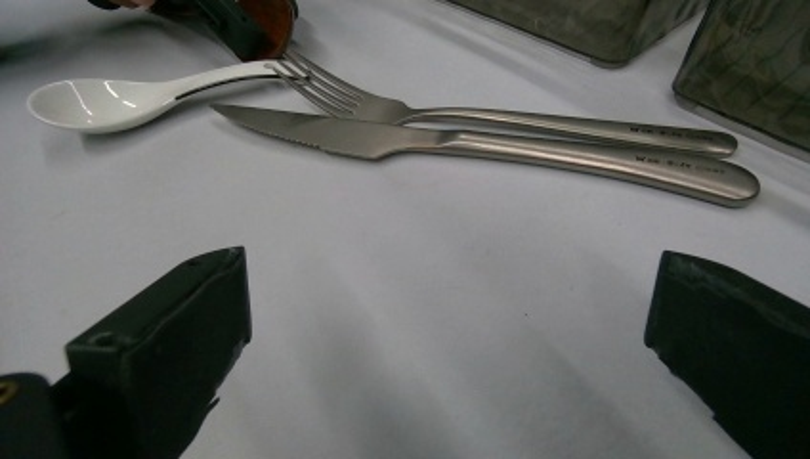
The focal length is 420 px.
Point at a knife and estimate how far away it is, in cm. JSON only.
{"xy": [702, 176], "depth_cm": 14.3}
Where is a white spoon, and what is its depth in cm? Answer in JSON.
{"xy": [85, 106], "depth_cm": 20.9}
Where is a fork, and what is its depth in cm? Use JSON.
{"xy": [341, 100], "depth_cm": 20.1}
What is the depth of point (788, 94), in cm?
14.4
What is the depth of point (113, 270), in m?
0.158
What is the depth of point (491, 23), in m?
0.233
